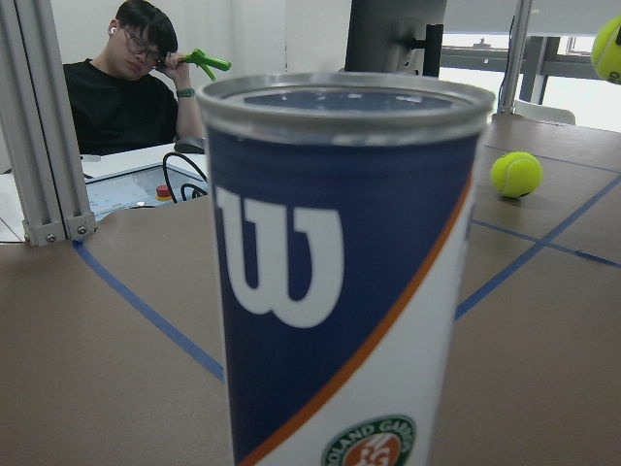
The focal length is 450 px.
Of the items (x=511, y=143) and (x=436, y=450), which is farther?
(x=511, y=143)

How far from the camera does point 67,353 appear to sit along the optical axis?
0.339 metres

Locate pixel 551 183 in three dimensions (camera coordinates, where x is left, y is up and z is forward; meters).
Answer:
(-0.388, 0.082, 0.725)

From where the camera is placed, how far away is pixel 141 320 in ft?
1.242

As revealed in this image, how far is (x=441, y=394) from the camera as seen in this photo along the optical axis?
309 mm

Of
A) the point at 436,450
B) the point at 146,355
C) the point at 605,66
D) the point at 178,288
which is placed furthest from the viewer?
the point at 605,66

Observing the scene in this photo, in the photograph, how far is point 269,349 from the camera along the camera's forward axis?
0.116m

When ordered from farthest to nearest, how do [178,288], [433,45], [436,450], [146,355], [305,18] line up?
[305,18] > [433,45] > [178,288] > [146,355] > [436,450]

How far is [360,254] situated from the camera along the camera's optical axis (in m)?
0.099

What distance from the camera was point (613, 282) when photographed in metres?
0.451

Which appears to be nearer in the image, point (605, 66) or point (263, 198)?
point (263, 198)

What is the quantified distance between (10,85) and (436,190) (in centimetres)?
47.1

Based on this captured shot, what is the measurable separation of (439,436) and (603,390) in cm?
13.2

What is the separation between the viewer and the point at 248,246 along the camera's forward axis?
4.19 inches

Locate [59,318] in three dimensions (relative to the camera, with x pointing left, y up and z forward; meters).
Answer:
(0.212, -0.071, 0.379)

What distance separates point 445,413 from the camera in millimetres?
294

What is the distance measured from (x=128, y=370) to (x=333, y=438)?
249mm

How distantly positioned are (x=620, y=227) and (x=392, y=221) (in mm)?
608

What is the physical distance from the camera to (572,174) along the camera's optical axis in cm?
77.6

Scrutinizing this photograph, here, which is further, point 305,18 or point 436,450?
point 305,18

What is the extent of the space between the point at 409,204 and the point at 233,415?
0.295 ft

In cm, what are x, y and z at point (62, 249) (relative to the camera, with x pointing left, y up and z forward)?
(26.8, -1.5, 48.6)
